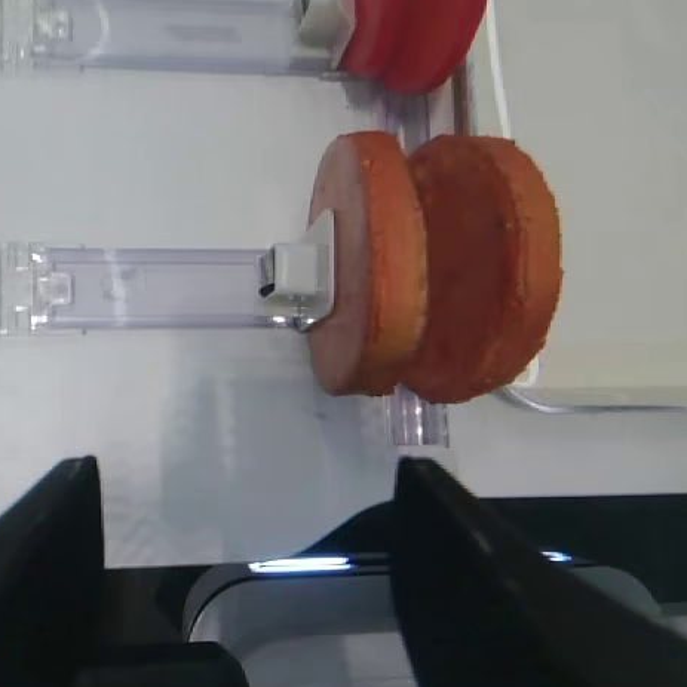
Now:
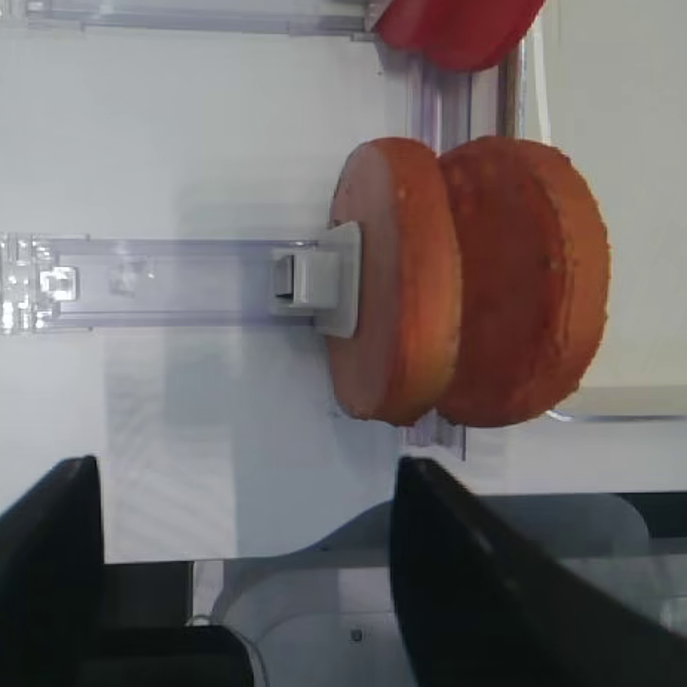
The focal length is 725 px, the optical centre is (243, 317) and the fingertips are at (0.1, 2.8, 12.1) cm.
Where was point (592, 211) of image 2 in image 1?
[539, 179]
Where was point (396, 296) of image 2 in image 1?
[366, 250]
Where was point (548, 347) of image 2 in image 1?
[511, 301]
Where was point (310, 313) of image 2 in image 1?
[294, 310]
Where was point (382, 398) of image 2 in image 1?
[358, 357]
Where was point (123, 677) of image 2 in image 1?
out of view
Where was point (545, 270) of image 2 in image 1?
[501, 231]
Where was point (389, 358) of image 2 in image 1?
[363, 317]
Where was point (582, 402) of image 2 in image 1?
[556, 395]
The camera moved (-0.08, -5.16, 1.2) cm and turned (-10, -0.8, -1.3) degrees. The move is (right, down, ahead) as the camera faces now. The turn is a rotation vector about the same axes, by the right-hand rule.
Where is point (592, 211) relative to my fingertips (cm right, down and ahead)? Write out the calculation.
Match in image 1: (539, 179)
Lens distortion: small
Without the rotation = (539, 179) rotated by (10, 0.8, 1.3) degrees = (571, 48)
Shift in y = 48 - 211 = -163 px
Pixels from centre = 48 - 317 = -269 px
Depth = (focal length · move down - pixels from centre · move ahead) / shift = (725 · (-5.16) - (-269) · 1.2) / (-163) = (-3741 - (-322.8)) / (-163) = -3418.2 / (-163) = 21.0 cm
Right of the camera = (x - centre x) · depth / focal length = (592 - 243) · 21.0 / 725 = 10.1 cm
Down from the camera = (y - centre y) · depth / focal length = (211 - 317) · 21.0 / 725 = -3.1 cm
From the fingertips = (right, down, depth) - fingertips = (10.1, -3.1, 21.0) - (0.1, 2.8, 12.1) = (10.0, -5.9, 8.9) cm
Would the fingertips close on that exact spot? no
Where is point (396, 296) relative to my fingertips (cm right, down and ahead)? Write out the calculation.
Match in image 1: (366, 250)
Lens distortion: small
Without the rotation = (366, 250) rotated by (10, 0.8, 1.3) degrees = (384, 122)
Shift in y = 122 - 296 = -174 px
Pixels from centre = 122 - 317 = -195 px
Depth = (focal length · move down - pixels from centre · move ahead) / shift = (725 · (-5.16) - (-195) · 1.2) / (-174) = (-3741 - (-234)) / (-174) = -3507 / (-174) = 20.2 cm
Right of the camera = (x - centre x) · depth / focal length = (396 - 243) · 20.2 / 725 = 4.3 cm
Down from the camera = (y - centre y) · depth / focal length = (296 - 317) · 20.2 / 725 = -0.6 cm
From the fingertips = (right, down, depth) - fingertips = (4.3, -0.6, 20.2) - (0.1, 2.8, 12.1) = (4.2, -3.4, 8.1) cm
Would the fingertips close on that exact spot? no
